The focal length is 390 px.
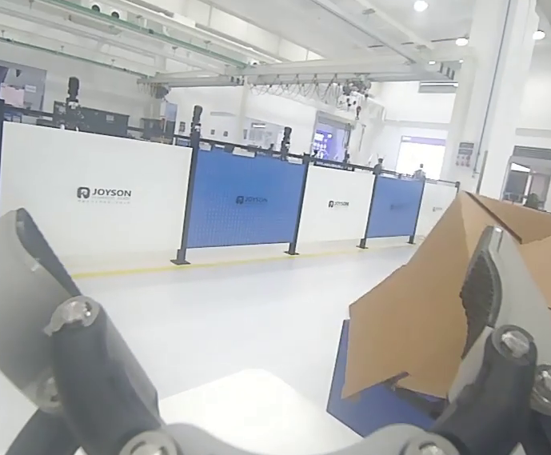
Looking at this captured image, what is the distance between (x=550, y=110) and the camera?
6895mm

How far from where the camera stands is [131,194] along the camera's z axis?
10.653 ft

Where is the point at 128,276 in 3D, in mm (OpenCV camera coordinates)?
(-1198, 397, 3174)

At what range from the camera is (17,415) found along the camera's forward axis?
62.13 inches

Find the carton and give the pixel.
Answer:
(402, 325)

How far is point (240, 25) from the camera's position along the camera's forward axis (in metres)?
6.945

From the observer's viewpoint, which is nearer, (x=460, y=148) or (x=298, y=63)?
(x=460, y=148)

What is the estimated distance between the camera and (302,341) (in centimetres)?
249.7

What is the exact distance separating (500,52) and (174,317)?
580.9 centimetres

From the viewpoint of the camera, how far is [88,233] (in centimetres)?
313.1

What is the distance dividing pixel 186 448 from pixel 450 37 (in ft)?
27.289

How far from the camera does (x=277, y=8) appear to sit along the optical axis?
6.545 meters

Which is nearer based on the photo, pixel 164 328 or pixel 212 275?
pixel 164 328

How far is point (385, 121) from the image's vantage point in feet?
24.193

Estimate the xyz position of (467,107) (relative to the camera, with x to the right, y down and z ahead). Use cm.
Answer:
(304.4, -189.9, 580.9)

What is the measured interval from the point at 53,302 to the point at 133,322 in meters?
2.599

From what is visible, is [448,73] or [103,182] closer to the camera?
[103,182]

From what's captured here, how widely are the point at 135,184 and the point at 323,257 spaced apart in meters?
2.354
